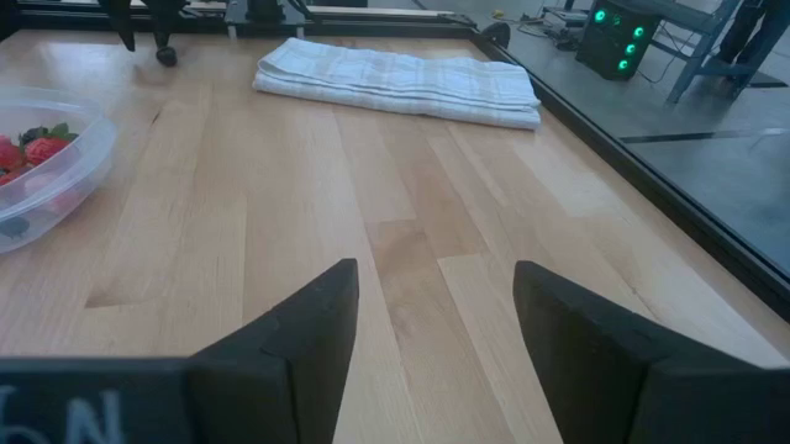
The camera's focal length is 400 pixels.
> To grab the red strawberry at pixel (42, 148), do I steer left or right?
Hmm, left.
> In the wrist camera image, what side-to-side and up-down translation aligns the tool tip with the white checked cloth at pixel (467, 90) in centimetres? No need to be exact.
I'd say 8 cm right and 3 cm up.
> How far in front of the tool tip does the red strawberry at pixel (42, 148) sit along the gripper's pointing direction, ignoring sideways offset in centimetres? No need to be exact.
20 cm forward.
